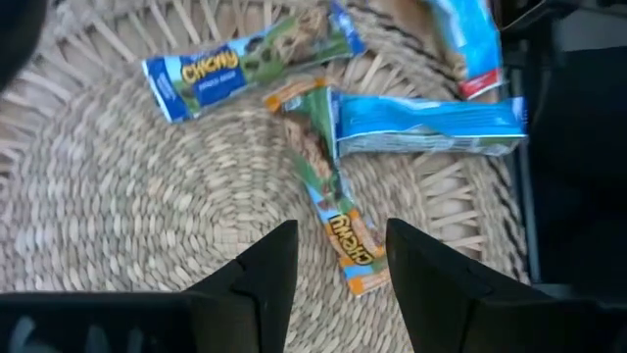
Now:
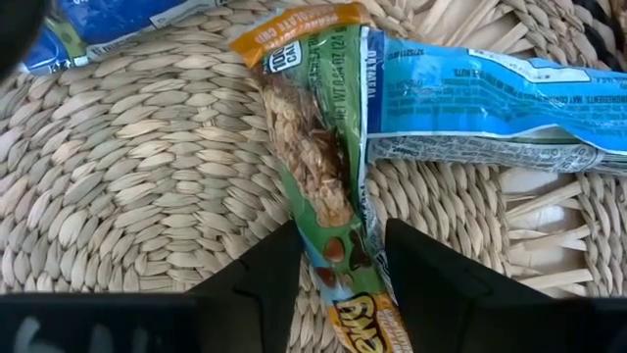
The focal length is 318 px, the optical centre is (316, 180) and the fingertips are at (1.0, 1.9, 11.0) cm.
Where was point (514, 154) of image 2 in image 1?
[411, 142]
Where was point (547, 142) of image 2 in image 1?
[424, 134]
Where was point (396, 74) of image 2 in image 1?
[348, 109]
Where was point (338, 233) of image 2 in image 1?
[327, 181]
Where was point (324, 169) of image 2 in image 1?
[316, 151]
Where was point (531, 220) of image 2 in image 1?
[436, 184]
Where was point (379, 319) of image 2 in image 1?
[353, 225]
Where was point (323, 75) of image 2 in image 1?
[312, 109]
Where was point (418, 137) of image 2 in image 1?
[362, 137]
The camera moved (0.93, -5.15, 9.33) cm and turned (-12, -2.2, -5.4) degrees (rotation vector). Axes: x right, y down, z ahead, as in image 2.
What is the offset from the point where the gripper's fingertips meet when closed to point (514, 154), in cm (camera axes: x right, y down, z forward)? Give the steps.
Same point in image 1: (411, 142)
Lens distortion: small
Without the rotation = (411, 142) rotated by (12, 2.2, 5.4) degrees = (436, 81)
Parallax in x = 436 - 514 = -78 px
Pixels from centre = 436 - 316 = 120 px
Depth = (focal length * move right - pixels from centre * move ahead) / parallax = (318 * 0.93 - 120 * 9.33) / (-78) = (295.74 - 1119.6) / (-78) = -823.86 / (-78) = 10.6 cm
Right of the camera = (x - centre x) * depth / focal length = (514 - 316) * 10.6 / 318 = 6.6 cm
Down from the camera = (y - centre y) * depth / focal length = (154 - 180) * 10.6 / 318 = -0.9 cm
Offset = (right, down, depth) - fingertips = (6.6, -0.9, 10.6) - (1.0, 1.9, 11.0) = (5.6, -2.8, -0.4) cm
Would closing now pinch that exact spot? no
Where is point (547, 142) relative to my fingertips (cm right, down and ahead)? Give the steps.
Same point in image 1: (424, 134)
Lens distortion: small
Without the rotation = (424, 134) rotated by (12, 2.2, 5.4) degrees = (451, 74)
Parallax in x = 451 - 547 = -96 px
Pixels from centre = 451 - 316 = 135 px
Depth = (focal length * move right - pixels from centre * move ahead) / parallax = (318 * 0.93 - 135 * 9.33) / (-96) = (295.74 - 1259.55) / (-96) = -963.81 / (-96) = 10.0 cm
Right of the camera = (x - centre x) * depth / focal length = (547 - 316) * 10.0 / 318 = 7.3 cm
Down from the camera = (y - centre y) * depth / focal length = (142 - 180) * 10.0 / 318 = -1.2 cm
Offset = (right, down, depth) - fingertips = (7.3, -1.2, 10.0) - (1.0, 1.9, 11.0) = (6.3, -3.1, -1.0) cm
Would closing now pinch that exact spot? no
